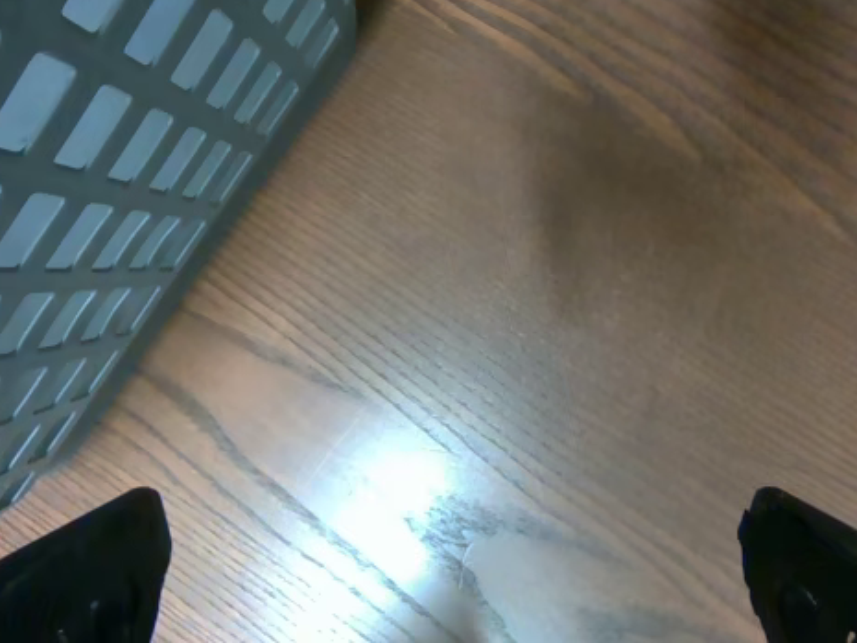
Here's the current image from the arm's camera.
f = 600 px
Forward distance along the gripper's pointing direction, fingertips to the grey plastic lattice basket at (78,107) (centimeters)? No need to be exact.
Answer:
The forward distance from the fingertips along the gripper's axis to the grey plastic lattice basket at (78,107) is 10 cm.
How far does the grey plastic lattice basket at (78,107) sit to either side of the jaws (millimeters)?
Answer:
I need to move sideways to line up with the grey plastic lattice basket at (78,107), and the move is 99 mm to the left.
